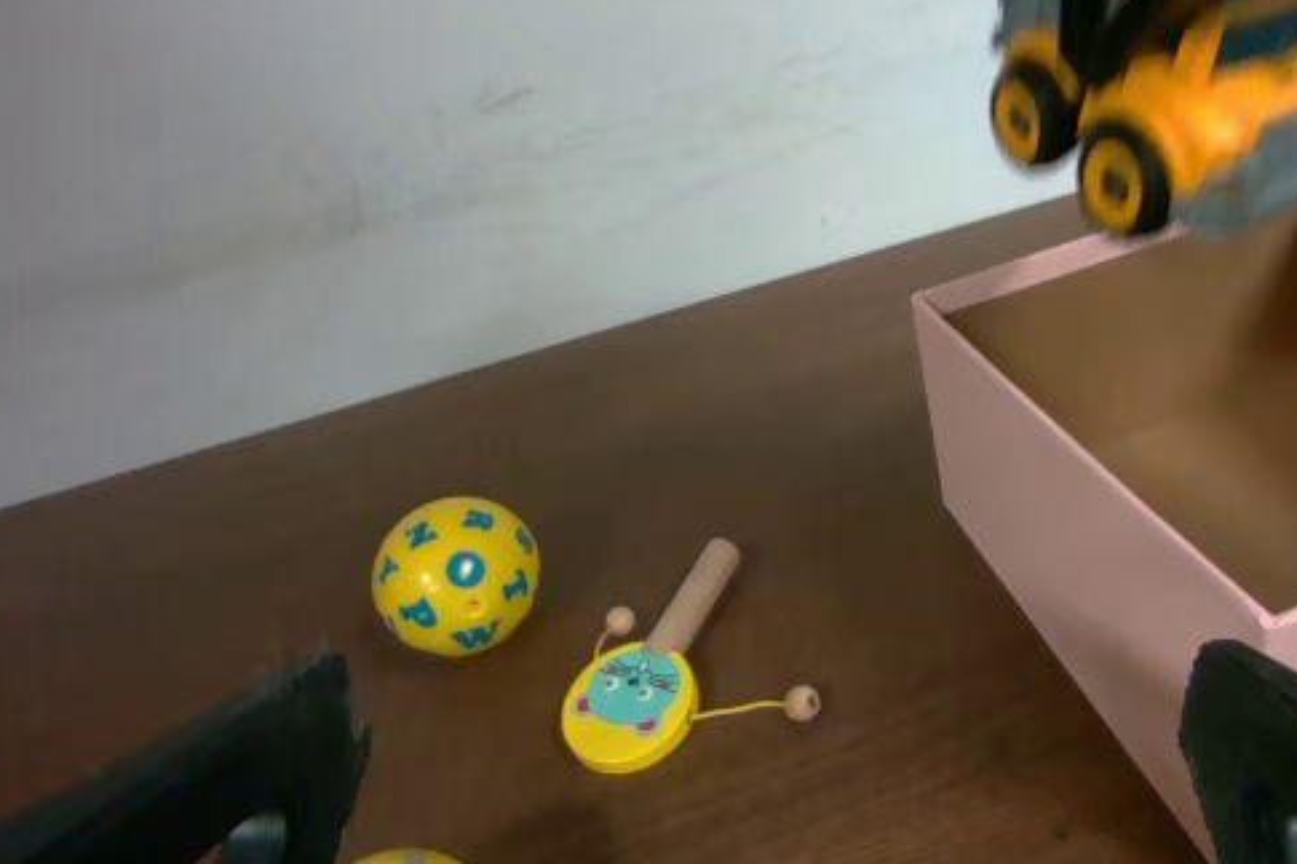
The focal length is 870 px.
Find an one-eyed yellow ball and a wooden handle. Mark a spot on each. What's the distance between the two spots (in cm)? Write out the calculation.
One-eyed yellow ball: at (461, 555), depth ~ 33.1 cm
Wooden handle: at (699, 595), depth ~ 34.6 cm
Difference in the image plane ~ 9.2 cm
Depth difference = 34.6 - 33.1 = 1.5 cm
Straight-line distance = sqrt(difference in the image plane**2 + depth difference**2) = sqrt(9.2**2 + 1.5**2) = 9.3 cm
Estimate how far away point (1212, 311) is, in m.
0.37
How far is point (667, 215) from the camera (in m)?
0.59
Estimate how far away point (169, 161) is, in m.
0.52
